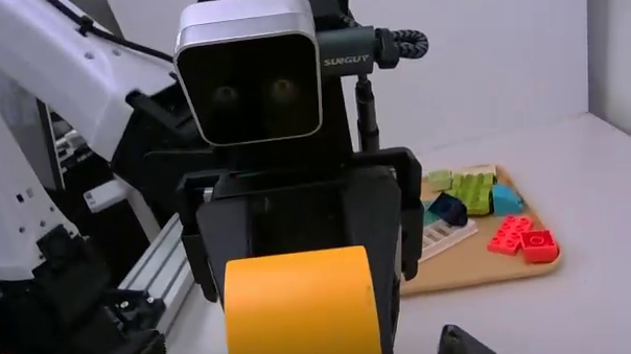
In this picture, how far from the camera is the board at (464, 271), in cm?
47.3 centimeters
For pointing straight at the block at (300, 312), is the needed shift up or down in the camera frame?
up
Does the board at (464, 271) lie left or right of the jaws?
right
